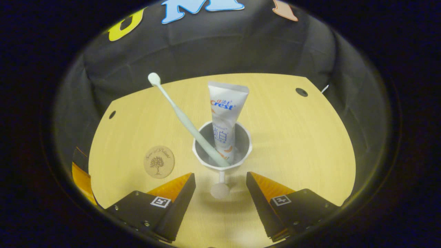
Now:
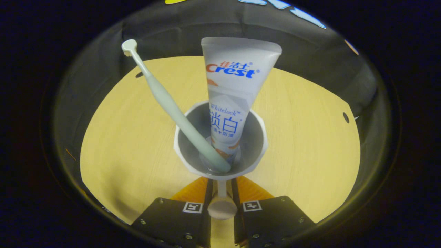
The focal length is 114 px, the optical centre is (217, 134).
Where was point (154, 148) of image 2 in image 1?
[136, 164]
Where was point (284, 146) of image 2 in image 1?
hidden
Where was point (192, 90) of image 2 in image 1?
[151, 118]
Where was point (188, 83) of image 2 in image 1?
[148, 113]
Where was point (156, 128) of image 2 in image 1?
[134, 151]
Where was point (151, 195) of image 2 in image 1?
hidden
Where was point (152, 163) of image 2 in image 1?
[136, 174]
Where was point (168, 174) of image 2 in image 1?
[147, 179]
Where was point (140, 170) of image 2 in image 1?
[130, 182]
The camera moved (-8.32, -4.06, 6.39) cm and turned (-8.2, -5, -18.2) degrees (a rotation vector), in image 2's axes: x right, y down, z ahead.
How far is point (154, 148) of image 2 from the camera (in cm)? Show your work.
In image 1: (136, 164)
Lens distortion: too large to triangulate
Depth ≈ 18.0 cm
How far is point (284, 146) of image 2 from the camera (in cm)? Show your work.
In image 1: hidden, so can't triangulate
Depth ≈ 18.3 cm
